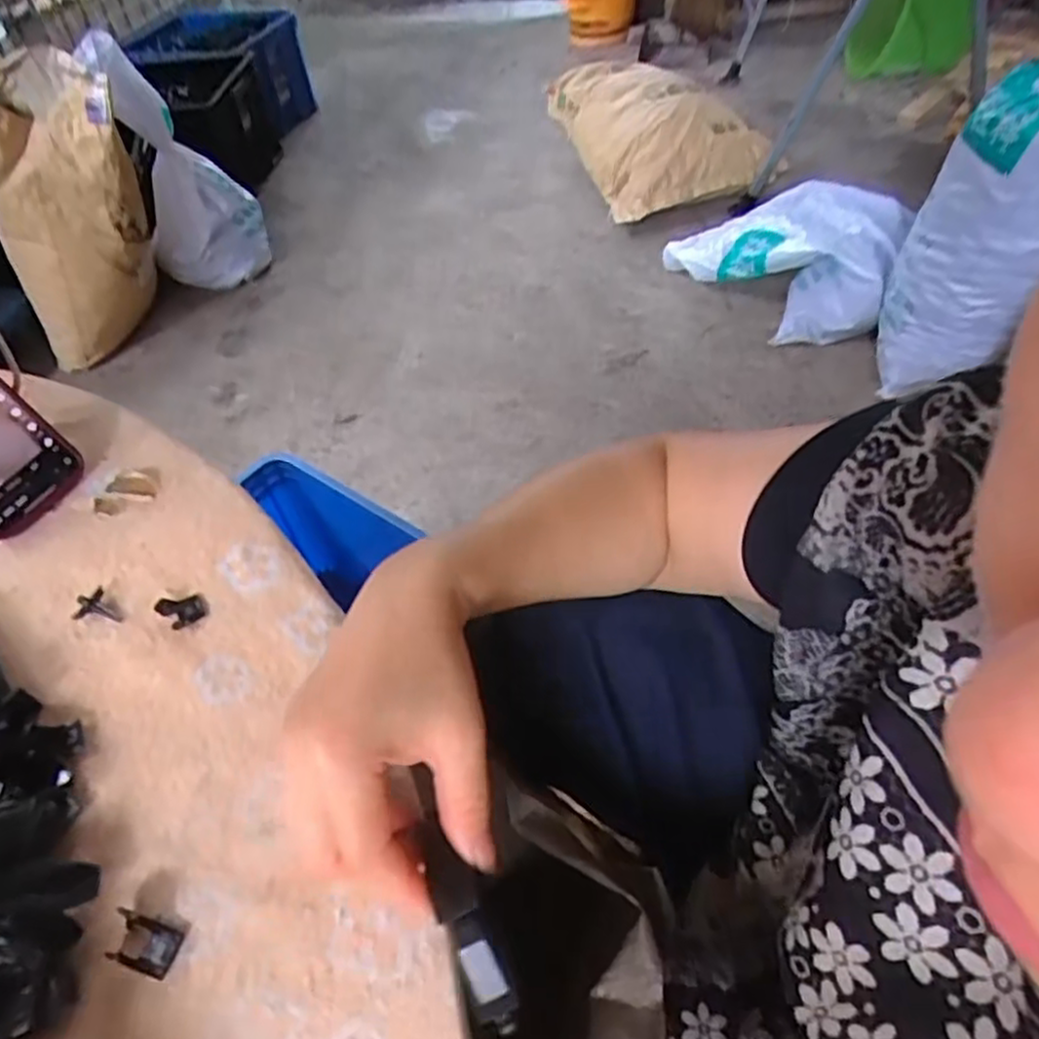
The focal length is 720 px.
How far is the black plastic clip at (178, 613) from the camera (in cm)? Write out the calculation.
Endpoints: (154, 611), (208, 604)
Real size ≈ 2.9 cm
Size in pixels = √((208 − 154)² + (611 − 604)²) = 54 px
Depth = focal length × real size / size in pixels = 720 × 2.9 / 54 = 38.7 cm
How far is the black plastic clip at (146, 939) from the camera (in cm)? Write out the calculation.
Endpoints: (118, 912), (186, 937)
Real size ≈ 2.9 cm
Size in pixels = √((186 − 118)² + (937 − 912)²) = 72 px
Depth = focal length × real size / size in pixels = 720 × 2.9 / 72 = 29.0 cm
